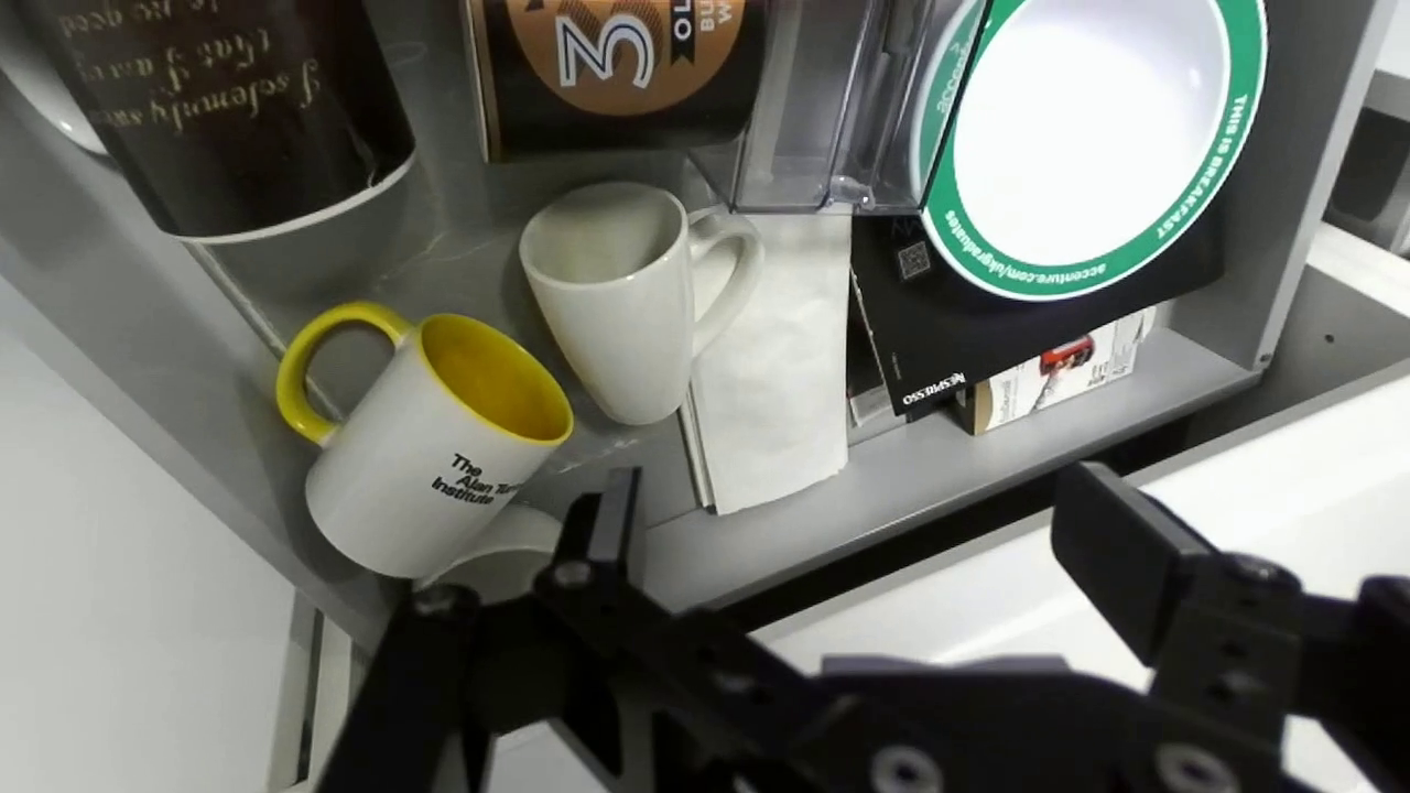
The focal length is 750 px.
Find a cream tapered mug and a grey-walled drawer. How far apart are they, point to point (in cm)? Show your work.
Cream tapered mug: at (621, 330), depth ≈ 31.3 cm
Grey-walled drawer: at (1303, 208), depth ≈ 38.6 cm
Difference across the image ≈ 34.9 cm
Depth difference = 38.6 - 31.3 = 7.3 cm
Distance = √(difference across the image² + depth difference²) = √(34.9² + 7.3²) = 35.7 cm
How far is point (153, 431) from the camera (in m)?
0.279
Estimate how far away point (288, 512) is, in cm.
34.0
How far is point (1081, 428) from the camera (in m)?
0.469
